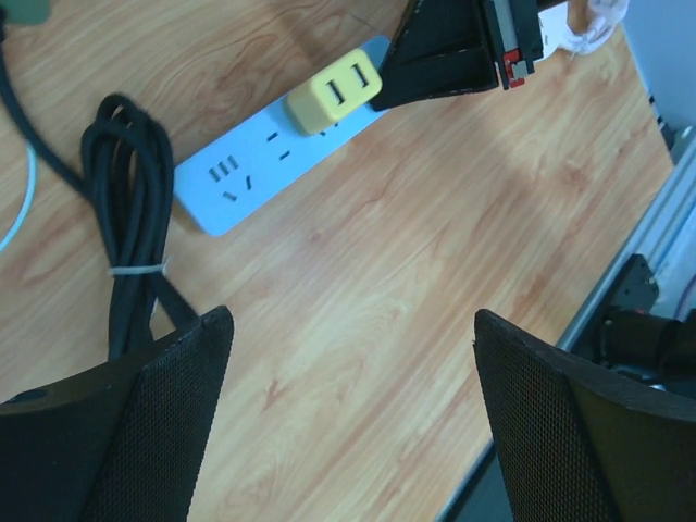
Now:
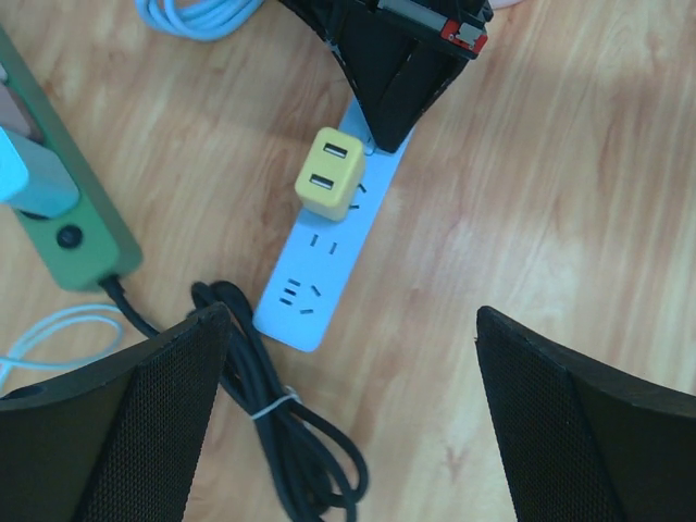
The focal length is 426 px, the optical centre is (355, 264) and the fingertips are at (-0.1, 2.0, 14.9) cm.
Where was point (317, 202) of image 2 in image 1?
[321, 107]
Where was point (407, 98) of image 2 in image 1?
[427, 79]
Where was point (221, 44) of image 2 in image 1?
out of view
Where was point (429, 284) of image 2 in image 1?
[331, 235]
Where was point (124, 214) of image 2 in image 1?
out of view
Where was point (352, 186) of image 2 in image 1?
[345, 115]
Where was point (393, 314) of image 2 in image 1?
[290, 243]
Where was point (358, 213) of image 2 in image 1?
[321, 140]
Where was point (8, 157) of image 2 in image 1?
out of view
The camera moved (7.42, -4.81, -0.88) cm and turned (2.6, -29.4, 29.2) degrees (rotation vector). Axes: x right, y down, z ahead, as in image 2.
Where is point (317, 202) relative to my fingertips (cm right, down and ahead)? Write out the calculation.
Match in image 1: (321, 107)
Lens distortion: small
Corrected for the turn = (321, 107) rotated by (-2.6, 29.4, -29.2) degrees = (466, 103)
Disparity in x = 466 - 317 = 149 px
Pixels from centre = 466 - 355 = 111 px
Depth = (focal length · move right - pixels from centre · move ahead) / disparity = (426 · 7.42 - 111 · (-0.88)) / 149 = (3160.92 - (-97.68)) / 149 = 3258.6 / 149 = 21.9 cm
Right of the camera = (x - centre x) · depth / focal length = (317 - 355) · 21.9 / 426 = -2.0 cm
Down from the camera = (y - centre y) · depth / focal length = (202 - 264) · 21.9 / 426 = -3.2 cm
Offset = (right, down, depth) - fingertips = (-2.0, -3.2, 21.9) - (-0.1, 2.0, 14.9) = (-1.9, -5.2, 7.0) cm
Between the fingers? no
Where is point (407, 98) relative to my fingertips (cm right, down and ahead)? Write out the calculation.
Match in image 1: (427, 79)
Lens distortion: small
Corrected for the turn = (427, 79) rotated by (-2.6, 29.4, -29.2) degrees = (556, -3)
Disparity in x = 556 - 407 = 149 px
Pixels from centre = 556 - 355 = 201 px
Depth = (focal length · move right - pixels from centre · move ahead) / disparity = (426 · 7.42 - 201 · (-0.88)) / 149 = (3160.92 - (-176.88)) / 149 = 3337.8 / 149 = 22.4 cm
Right of the camera = (x - centre x) · depth / focal length = (407 - 355) · 22.4 / 426 = 2.7 cm
Down from the camera = (y - centre y) · depth / focal length = (98 - 264) · 22.4 / 426 = -8.7 cm
Offset = (right, down, depth) - fingertips = (2.7, -8.7, 22.4) - (-0.1, 2.0, 14.9) = (2.8, -10.7, 7.5) cm
Between the fingers? no
